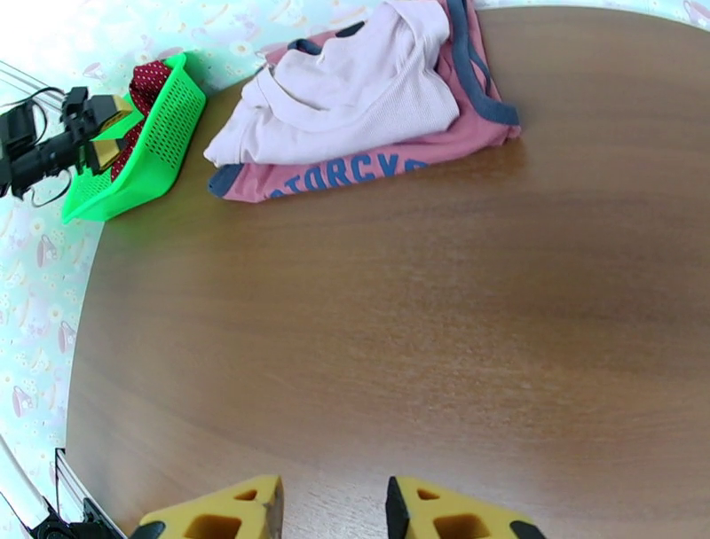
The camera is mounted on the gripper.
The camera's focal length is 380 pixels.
1. What is the depth value of the wood-grain counter at (399, 337)?
Around 25.8 cm
2. What is the depth value of the spot at (325, 234)?
Around 31.6 cm
3. What is the depth value of the spot at (338, 192)?
Around 32.2 cm
4. What is the depth value of the spot at (603, 398)?
Around 17.7 cm
5. What is the depth value of the spot at (103, 233)?
Around 61.0 cm
6. What is the depth value of the spot at (432, 119)?
Around 24.6 cm
